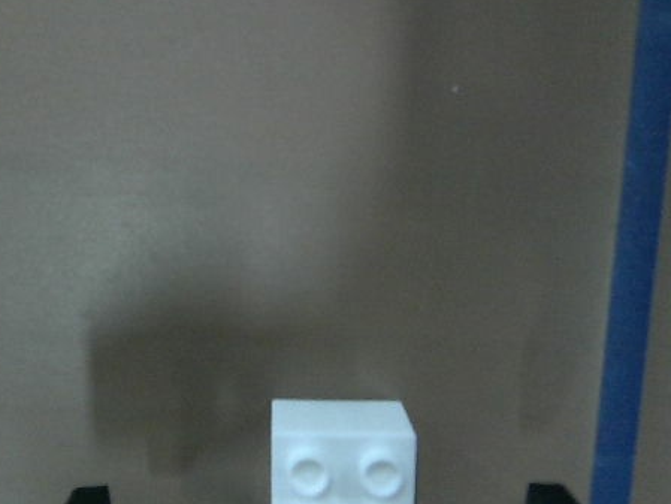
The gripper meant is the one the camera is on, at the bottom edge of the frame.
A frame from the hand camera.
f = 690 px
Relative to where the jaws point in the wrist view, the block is 1 cm up.
